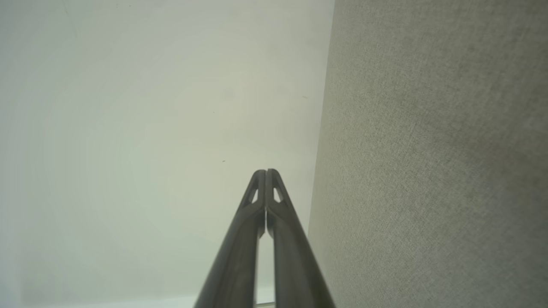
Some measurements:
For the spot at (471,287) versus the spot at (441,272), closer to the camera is the spot at (471,287).
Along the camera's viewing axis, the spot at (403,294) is 19 cm out.
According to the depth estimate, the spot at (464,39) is 12 cm from the camera.
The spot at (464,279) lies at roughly 13 cm from the camera.
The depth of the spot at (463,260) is 13 cm.
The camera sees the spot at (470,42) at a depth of 12 cm.
